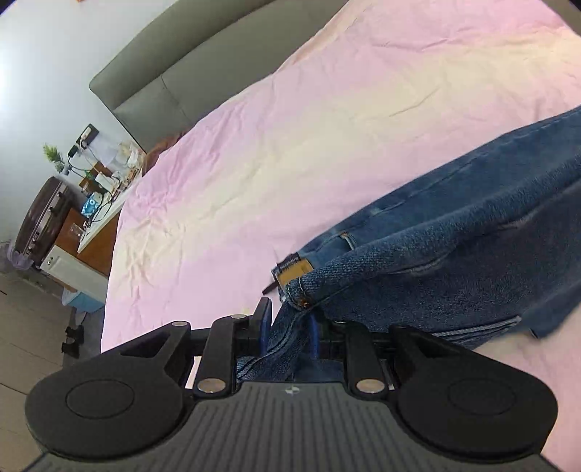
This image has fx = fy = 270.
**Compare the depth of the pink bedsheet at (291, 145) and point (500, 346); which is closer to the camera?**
Point (500, 346)

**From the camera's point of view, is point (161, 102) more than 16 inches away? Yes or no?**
Yes

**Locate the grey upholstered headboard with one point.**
(189, 73)

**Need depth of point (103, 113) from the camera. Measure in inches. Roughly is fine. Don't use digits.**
Thirty-nine inches

